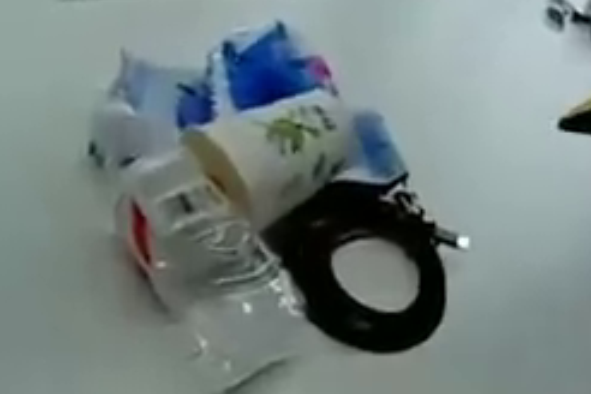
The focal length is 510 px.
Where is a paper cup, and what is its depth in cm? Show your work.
Pixel: (270, 154)
Edges: (254, 111), (314, 192)
Size in pixels = sqrt((314 - 254)^2 + (192 - 111)^2) = 101 px
True size ≈ 5.4 cm
Depth = focal length * true size / size in pixels = 510 * 5.4 / 101 = 27.3 cm
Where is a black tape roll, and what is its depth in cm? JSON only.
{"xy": [349, 210], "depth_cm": 33.8}
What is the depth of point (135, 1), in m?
0.475
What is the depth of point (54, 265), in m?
0.256
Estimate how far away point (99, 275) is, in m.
0.262
